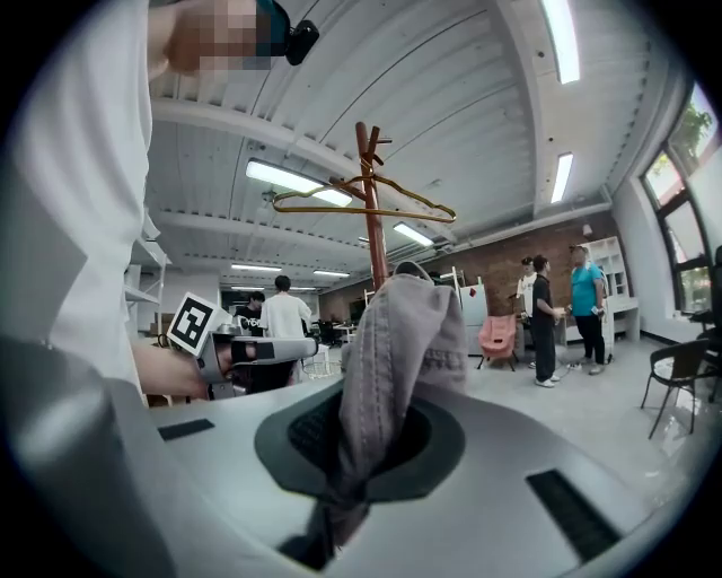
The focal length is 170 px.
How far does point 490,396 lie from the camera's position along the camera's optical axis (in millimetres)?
1544

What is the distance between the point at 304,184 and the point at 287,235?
1765 mm

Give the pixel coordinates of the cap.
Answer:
(401, 339)

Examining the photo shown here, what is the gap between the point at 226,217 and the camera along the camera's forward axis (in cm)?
228.1

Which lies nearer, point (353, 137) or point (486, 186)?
point (353, 137)

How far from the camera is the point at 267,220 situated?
105.06 inches

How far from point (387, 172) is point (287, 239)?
2.320 meters

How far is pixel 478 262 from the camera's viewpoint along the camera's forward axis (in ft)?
11.848

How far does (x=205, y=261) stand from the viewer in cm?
354.3

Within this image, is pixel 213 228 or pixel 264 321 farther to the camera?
pixel 213 228

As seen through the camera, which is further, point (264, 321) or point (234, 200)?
point (234, 200)

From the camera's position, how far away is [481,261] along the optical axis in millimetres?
3566

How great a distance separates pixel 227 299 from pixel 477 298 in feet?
22.678

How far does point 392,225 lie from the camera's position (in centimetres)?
331.1

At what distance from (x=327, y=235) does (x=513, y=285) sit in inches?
165.15

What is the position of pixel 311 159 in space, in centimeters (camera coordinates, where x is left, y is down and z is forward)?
(53.5, -132.2, 145.2)

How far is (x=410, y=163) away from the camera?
69.81 inches

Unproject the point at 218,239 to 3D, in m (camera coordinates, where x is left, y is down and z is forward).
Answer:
(3.070, -1.042, 2.863)
